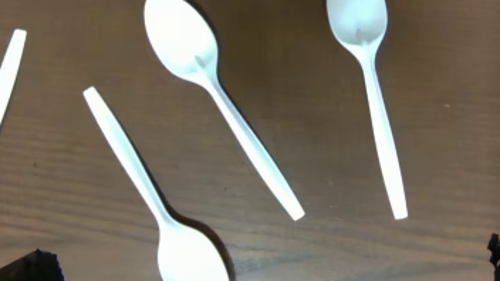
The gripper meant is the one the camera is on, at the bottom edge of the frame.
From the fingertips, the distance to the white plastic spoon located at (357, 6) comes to 23.0 centimetres.
